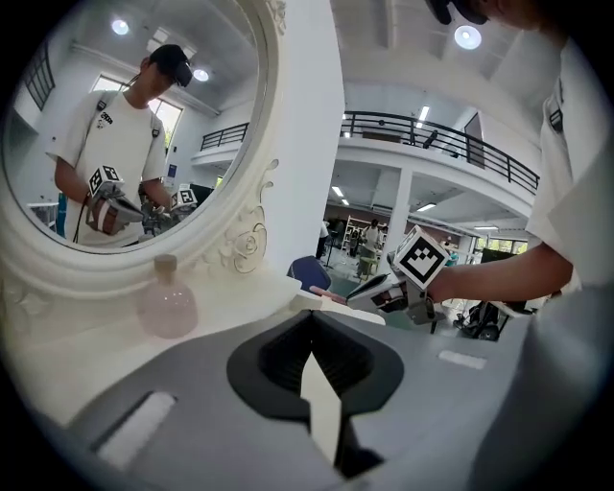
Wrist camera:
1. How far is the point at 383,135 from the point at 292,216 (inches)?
129.2 in
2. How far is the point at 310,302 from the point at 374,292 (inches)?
7.9 in
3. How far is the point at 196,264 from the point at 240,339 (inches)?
9.1 in
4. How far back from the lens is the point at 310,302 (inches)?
14.9 in
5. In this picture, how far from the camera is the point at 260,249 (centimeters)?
38.7 cm
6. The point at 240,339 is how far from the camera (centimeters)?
6.5 cm
